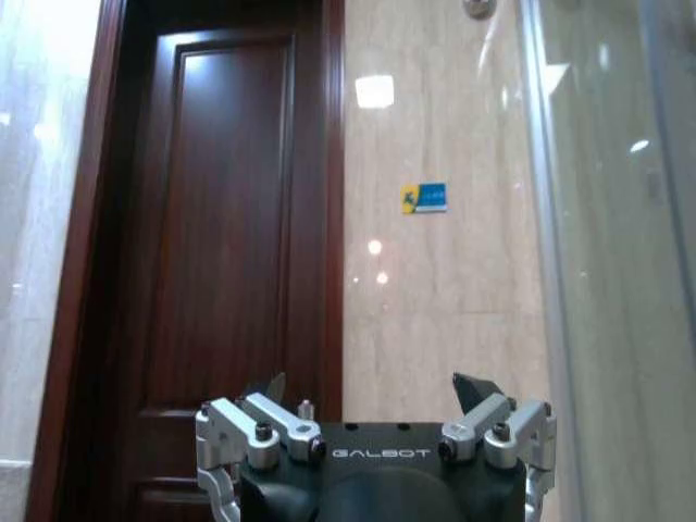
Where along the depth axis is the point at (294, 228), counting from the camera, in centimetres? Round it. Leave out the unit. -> 104
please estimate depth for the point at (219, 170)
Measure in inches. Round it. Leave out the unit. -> 43
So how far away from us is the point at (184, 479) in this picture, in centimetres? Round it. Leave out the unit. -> 94
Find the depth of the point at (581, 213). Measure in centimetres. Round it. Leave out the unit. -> 83
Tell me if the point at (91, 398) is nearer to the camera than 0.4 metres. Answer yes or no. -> no
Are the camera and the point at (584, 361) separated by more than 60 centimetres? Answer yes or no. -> yes
